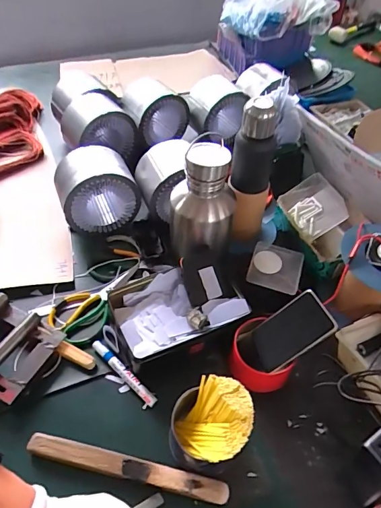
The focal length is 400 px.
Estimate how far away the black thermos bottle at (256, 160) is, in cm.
76.0
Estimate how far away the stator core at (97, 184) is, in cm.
82.7
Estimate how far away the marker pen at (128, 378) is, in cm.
64.3
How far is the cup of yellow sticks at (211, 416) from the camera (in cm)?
55.3
